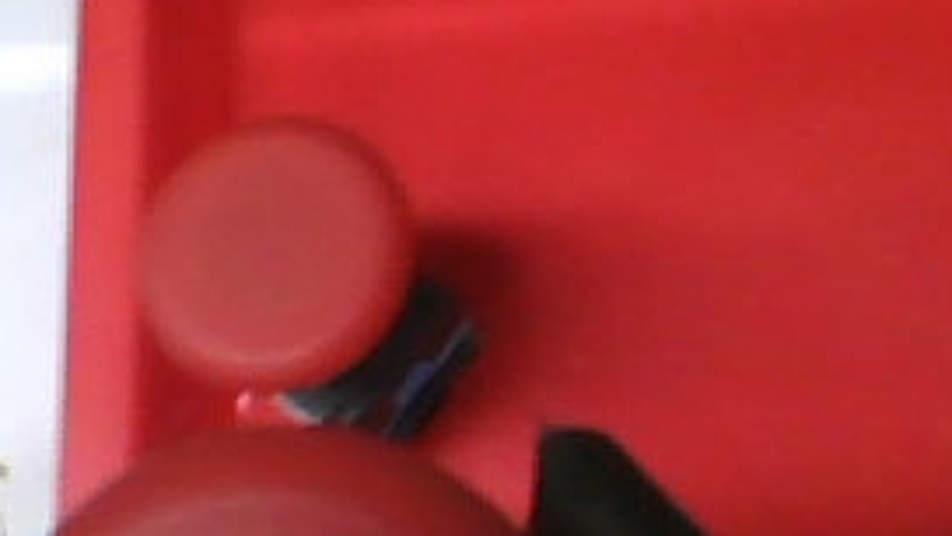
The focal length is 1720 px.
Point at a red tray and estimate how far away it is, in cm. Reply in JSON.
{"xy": [932, 201], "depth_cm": 29.8}
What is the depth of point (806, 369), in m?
0.292
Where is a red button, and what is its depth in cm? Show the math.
Pixel: (278, 236)
Opposite edges: (141, 253), (414, 253)
Size in the image = 414 - 141 = 273 px
Physical size ≈ 3.9 cm
Depth = focal length · physical size / size in the image = 1720 · 3.9 / 273 = 24.6 cm
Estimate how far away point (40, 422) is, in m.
0.315
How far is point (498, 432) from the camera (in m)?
0.299
